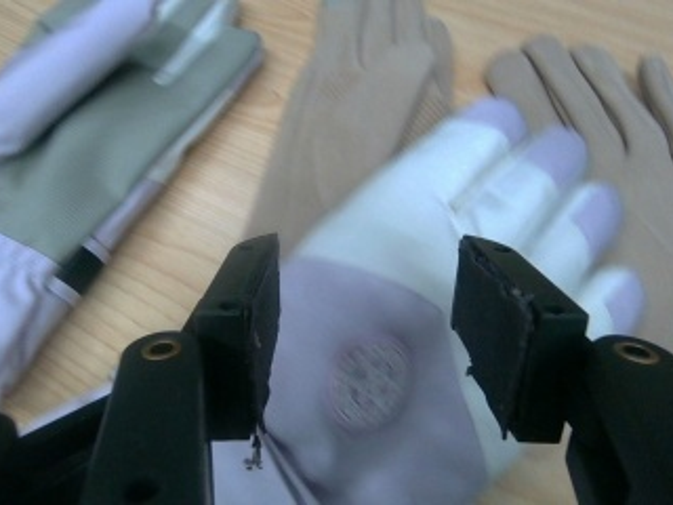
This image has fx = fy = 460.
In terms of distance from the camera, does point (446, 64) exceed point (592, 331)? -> yes
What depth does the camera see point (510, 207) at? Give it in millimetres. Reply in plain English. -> It's about 167 mm away.
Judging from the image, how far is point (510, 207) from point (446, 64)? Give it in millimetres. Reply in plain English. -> They're about 128 mm apart.
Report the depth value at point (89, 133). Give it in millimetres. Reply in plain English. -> Around 197 mm.
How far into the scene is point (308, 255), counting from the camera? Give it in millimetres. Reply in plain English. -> The camera is 161 mm from point (308, 255).
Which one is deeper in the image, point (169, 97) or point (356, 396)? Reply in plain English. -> The more distant is point (169, 97).
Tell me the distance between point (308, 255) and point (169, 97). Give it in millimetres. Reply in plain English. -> It comes to 117 mm.
